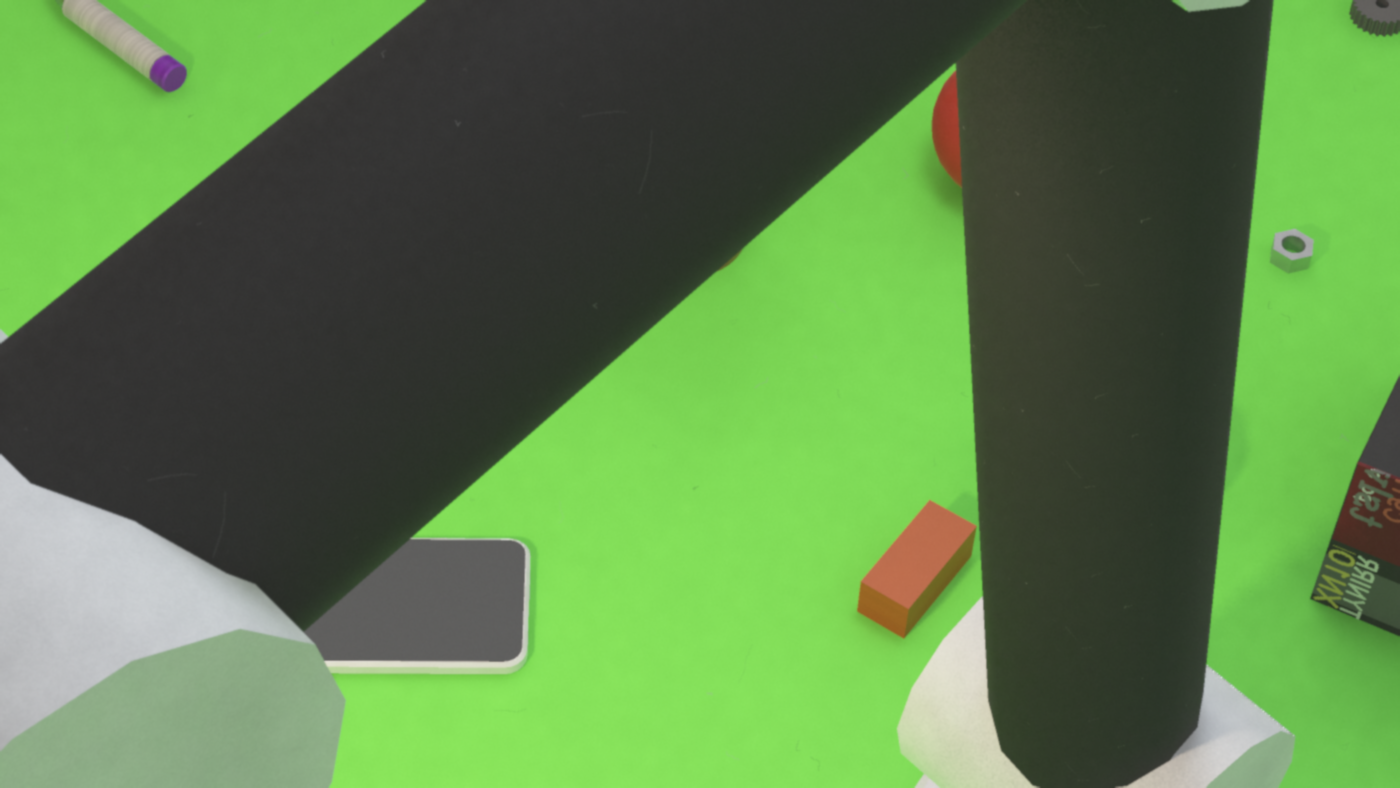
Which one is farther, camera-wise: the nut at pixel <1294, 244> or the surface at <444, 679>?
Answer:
the nut at pixel <1294, 244>
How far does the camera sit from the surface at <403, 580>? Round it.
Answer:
119 cm
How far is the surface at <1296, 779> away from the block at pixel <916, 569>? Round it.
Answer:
19 cm
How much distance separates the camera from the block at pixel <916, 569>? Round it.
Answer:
118 cm
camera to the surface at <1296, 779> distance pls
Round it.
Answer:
114 cm
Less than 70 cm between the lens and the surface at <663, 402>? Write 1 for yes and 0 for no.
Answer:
0
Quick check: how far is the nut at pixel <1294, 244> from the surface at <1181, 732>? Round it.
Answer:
46 cm
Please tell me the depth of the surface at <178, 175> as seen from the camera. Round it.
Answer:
136 cm
